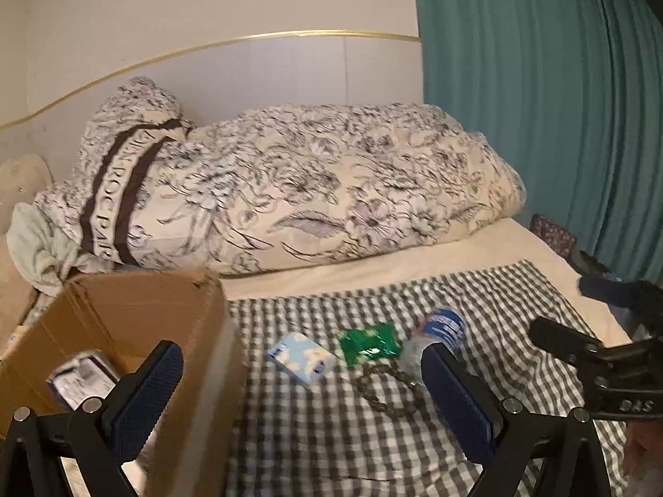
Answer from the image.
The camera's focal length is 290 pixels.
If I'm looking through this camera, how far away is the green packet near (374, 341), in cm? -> 35.8 centimetres.
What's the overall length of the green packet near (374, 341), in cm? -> 7.5 centimetres.
